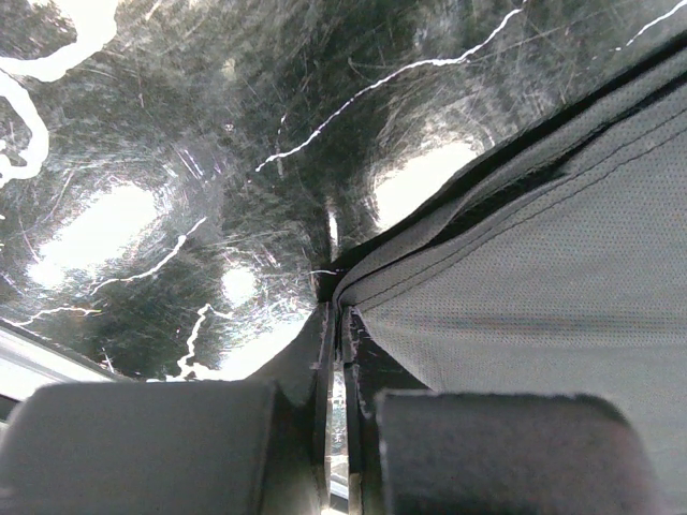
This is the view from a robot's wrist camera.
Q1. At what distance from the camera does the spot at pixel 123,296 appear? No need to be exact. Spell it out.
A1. One hundred forty millimetres

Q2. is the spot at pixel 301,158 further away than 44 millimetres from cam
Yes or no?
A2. Yes

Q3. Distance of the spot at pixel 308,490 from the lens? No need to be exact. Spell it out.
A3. Sixty-four millimetres

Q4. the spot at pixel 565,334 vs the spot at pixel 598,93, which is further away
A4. The spot at pixel 565,334

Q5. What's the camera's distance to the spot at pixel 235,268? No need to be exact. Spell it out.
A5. One hundred thirty-three millimetres

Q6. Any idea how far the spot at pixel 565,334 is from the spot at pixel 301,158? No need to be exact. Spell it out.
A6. One hundred thirty-three millimetres

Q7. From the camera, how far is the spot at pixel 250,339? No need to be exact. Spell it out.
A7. One hundred sixty-one millimetres

